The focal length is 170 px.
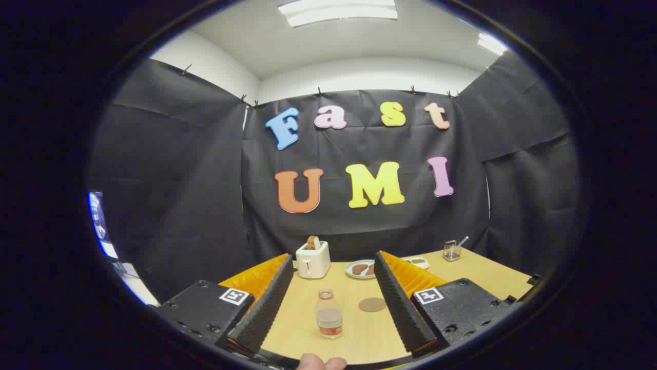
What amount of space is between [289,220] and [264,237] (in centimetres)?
23.6

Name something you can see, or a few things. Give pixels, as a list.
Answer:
- wooden table (462, 272)

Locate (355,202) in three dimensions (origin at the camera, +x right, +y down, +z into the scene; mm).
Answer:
(139, 110, 1001)

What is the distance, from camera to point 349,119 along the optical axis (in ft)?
3.589

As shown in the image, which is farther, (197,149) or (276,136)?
(276,136)

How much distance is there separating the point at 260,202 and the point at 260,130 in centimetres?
65.6

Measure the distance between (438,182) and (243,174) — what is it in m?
1.350

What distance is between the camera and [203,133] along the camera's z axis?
758mm

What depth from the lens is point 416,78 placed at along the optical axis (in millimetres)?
1395

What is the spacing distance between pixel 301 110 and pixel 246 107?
51.2 cm

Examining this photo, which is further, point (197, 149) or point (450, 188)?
point (450, 188)

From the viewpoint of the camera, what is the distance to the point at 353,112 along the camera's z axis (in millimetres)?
1101

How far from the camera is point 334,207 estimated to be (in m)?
1.009

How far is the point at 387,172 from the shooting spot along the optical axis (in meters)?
1.010

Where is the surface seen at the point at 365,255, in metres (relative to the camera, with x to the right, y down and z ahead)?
(0.203, 0.488, 0.937)

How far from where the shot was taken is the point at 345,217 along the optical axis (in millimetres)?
992

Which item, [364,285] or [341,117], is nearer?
[364,285]

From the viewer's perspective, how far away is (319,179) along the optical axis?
3.438 feet
